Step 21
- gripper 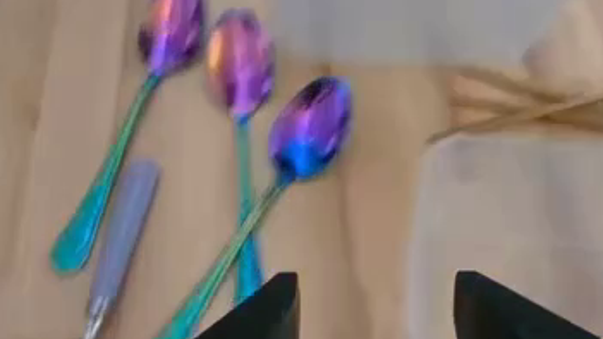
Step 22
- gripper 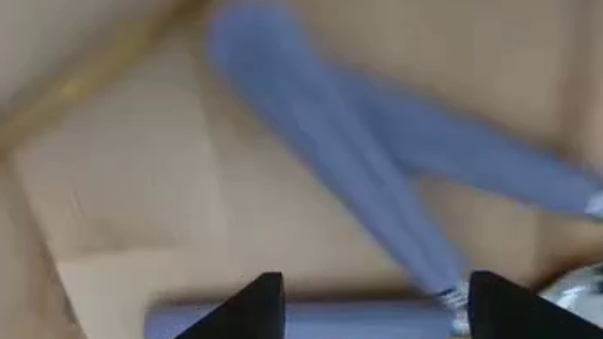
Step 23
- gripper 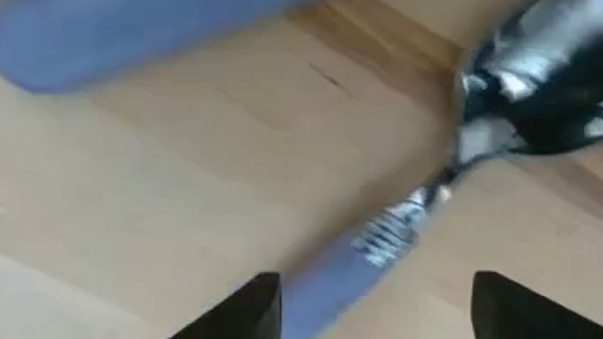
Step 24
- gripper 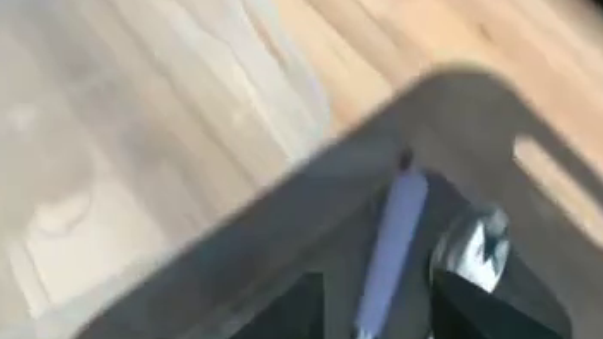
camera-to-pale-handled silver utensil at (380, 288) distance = 25.8 centimetres
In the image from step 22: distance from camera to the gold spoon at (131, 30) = 11.5 centimetres
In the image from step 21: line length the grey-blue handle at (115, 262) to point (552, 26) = 34.1 centimetres
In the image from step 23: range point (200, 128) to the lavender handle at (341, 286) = 4.7 centimetres
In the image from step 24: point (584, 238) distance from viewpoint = 23.1 centimetres
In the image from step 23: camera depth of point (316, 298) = 12.7 centimetres
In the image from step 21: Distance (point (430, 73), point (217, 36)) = 14.3 centimetres
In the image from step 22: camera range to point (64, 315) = 14.9 centimetres
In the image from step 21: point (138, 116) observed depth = 35.3 centimetres
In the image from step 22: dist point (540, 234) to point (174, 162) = 9.9 centimetres
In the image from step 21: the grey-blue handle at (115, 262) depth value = 29.8 centimetres
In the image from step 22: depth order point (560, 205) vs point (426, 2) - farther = Point (560, 205)
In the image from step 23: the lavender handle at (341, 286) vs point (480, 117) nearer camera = Point (480, 117)
